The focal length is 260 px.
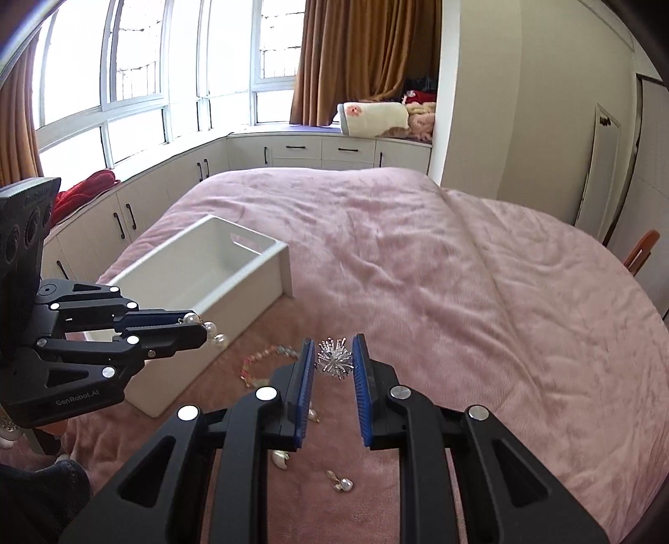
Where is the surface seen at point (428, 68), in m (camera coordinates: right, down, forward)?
(0.746, -1.672, 1.428)

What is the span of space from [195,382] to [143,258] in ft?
0.66

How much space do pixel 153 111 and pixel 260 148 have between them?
3.453ft

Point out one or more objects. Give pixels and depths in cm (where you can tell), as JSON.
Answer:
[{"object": "shell-shaped earring", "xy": [279, 458], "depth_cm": 21.7}, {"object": "small pearl drop earring", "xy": [341, 483], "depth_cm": 19.2}, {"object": "pastel bead bracelet", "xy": [267, 364]}, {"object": "silver spiky brooch", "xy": [334, 360], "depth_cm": 12.1}]

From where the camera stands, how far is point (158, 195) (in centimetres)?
102.9

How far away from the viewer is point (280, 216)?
23.05 inches

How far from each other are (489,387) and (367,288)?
24.4cm

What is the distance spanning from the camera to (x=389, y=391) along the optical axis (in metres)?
0.08

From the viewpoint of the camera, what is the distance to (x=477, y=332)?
0.961 feet

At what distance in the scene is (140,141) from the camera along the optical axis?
4.373ft

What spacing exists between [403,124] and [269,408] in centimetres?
171.3

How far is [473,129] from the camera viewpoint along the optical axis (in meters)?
1.05

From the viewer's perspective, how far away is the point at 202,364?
287 mm

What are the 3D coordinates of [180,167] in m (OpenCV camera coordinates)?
(-0.860, -0.616, 1.146)

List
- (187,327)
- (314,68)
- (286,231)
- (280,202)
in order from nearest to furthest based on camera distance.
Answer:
(187,327)
(286,231)
(280,202)
(314,68)

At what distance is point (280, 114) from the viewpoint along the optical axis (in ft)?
6.47

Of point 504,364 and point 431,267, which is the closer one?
point 504,364

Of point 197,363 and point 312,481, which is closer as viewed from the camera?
point 312,481
